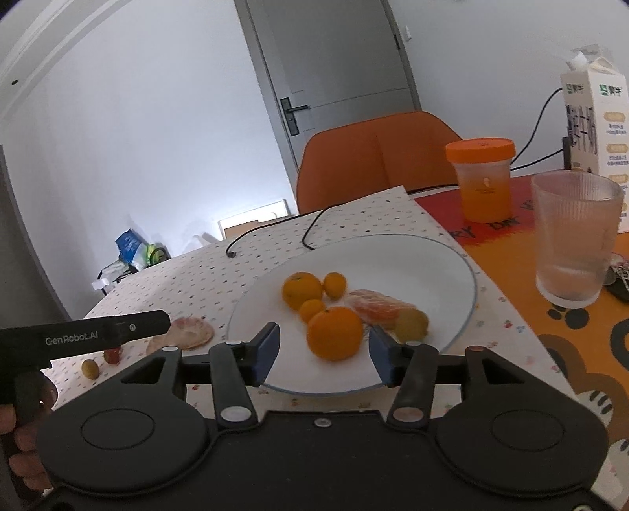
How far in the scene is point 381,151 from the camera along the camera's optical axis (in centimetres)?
73.8

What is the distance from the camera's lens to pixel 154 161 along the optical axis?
1.630 metres

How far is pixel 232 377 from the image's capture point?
0.073m

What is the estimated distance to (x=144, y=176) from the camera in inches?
65.61

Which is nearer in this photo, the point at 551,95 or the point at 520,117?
the point at 551,95

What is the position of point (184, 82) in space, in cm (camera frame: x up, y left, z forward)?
(109.5, 86.0, 143.0)

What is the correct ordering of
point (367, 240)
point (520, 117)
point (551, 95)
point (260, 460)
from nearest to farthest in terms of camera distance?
point (260, 460) < point (367, 240) < point (551, 95) < point (520, 117)

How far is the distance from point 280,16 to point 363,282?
1.766 m

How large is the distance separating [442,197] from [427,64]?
1.164 m

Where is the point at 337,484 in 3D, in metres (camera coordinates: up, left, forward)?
(-0.037, -0.002, 0.038)

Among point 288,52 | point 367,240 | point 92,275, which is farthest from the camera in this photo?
point 92,275

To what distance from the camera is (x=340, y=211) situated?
53.4 cm

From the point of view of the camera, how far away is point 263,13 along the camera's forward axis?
1249mm

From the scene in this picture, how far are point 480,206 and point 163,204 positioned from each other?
1925mm

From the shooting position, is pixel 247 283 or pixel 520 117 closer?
pixel 247 283

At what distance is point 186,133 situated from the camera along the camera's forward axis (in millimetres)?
1572

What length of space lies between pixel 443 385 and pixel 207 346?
0.743 ft

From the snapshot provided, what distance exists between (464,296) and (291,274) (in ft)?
0.579

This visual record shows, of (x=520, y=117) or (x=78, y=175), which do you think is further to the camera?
(x=78, y=175)

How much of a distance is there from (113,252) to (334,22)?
2.249 m

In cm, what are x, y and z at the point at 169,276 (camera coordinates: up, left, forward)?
(-3.2, 29.5, 50.8)

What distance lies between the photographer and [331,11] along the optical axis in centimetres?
126.2

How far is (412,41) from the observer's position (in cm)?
121.2
